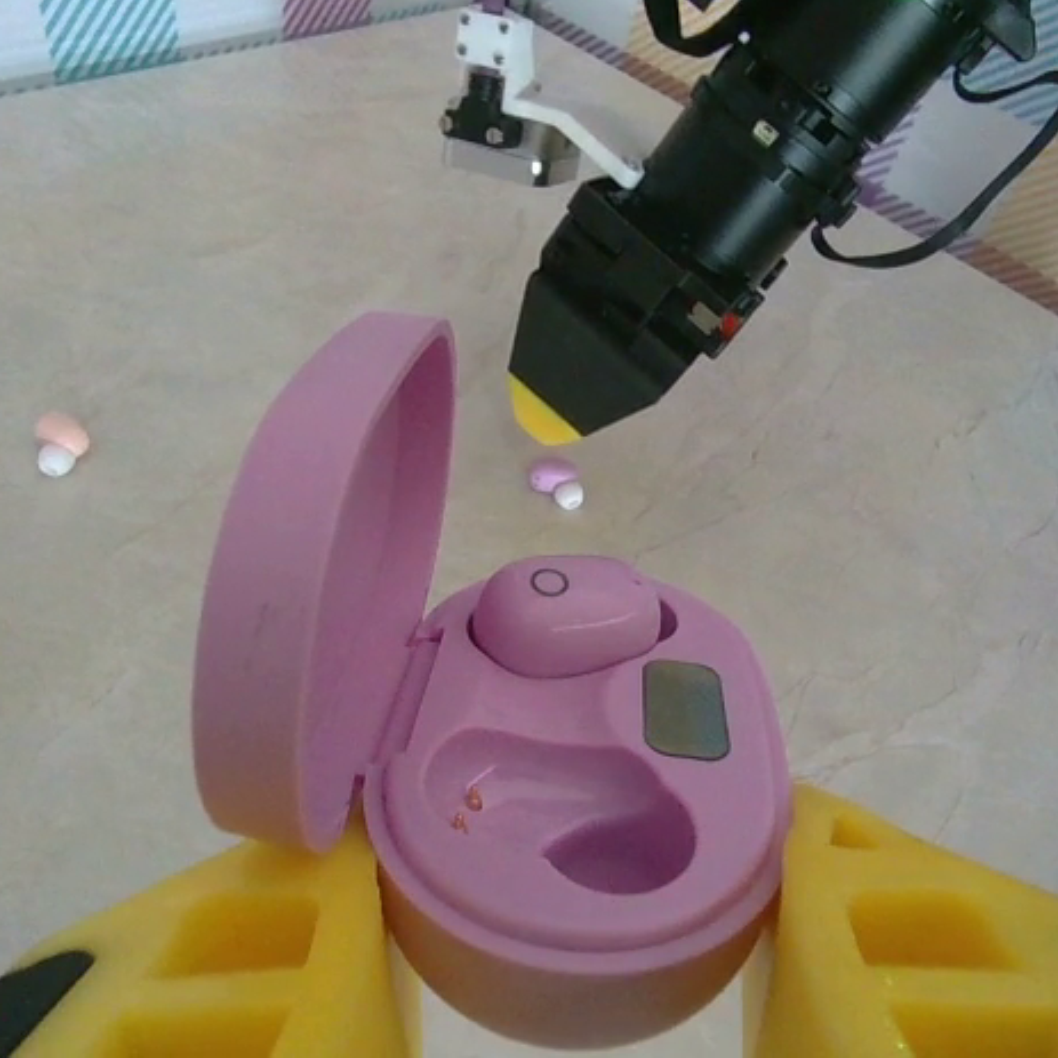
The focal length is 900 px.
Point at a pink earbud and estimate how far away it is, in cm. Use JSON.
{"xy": [58, 439], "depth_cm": 34.0}
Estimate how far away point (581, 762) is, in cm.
8.5
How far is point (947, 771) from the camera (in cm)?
34.2
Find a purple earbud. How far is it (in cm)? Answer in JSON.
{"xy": [560, 608], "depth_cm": 9.6}
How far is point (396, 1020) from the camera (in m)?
0.072
